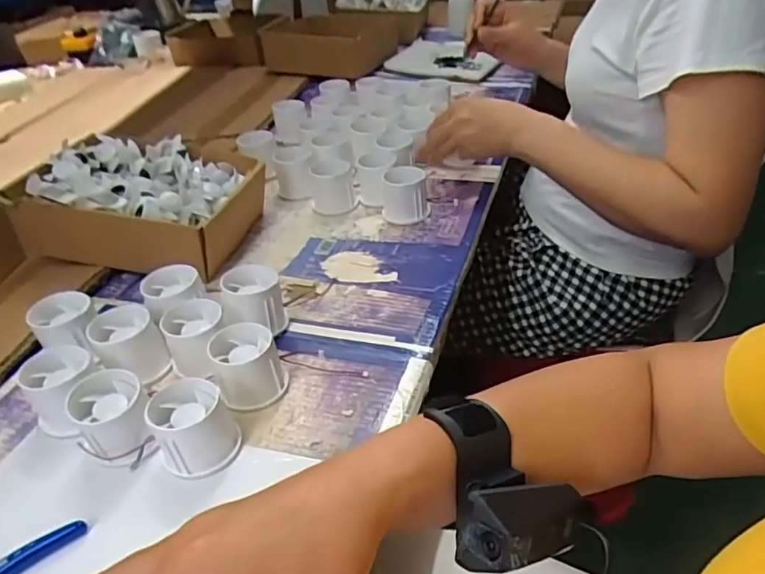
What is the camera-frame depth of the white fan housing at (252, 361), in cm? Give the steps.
Opposite edges: (231, 324), (264, 407)
Actual size across the view ≈ 7.3 cm
Apparent size = √((264 − 231)² + (407 − 324)²) = 89 px
Focal length ≈ 560 px
Depth = focal length × actual size ÷ apparent size = 560 × 7.3 ÷ 89 = 45.9 cm
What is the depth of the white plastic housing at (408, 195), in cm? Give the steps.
Opposite edges: (405, 165), (405, 225)
Actual size across the view ≈ 7.2 cm
Apparent size = 225 − 165 = 60 px
Depth = focal length × actual size ÷ apparent size = 560 × 7.2 ÷ 60 = 67.2 cm
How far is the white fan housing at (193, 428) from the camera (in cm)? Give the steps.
Opposite edges: (168, 384), (217, 472)
Actual size across the view ≈ 7.4 cm
Apparent size = √((217 − 168)² + (472 − 384)²) = 101 px
Depth = focal length × actual size ÷ apparent size = 560 × 7.4 ÷ 101 = 41.0 cm
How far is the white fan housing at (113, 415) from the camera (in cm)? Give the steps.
Opposite edges: (107, 368), (107, 461)
Actual size across the view ≈ 6.9 cm
Apparent size = 461 − 368 = 93 px
Depth = focal length × actual size ÷ apparent size = 560 × 6.9 ÷ 93 = 41.5 cm
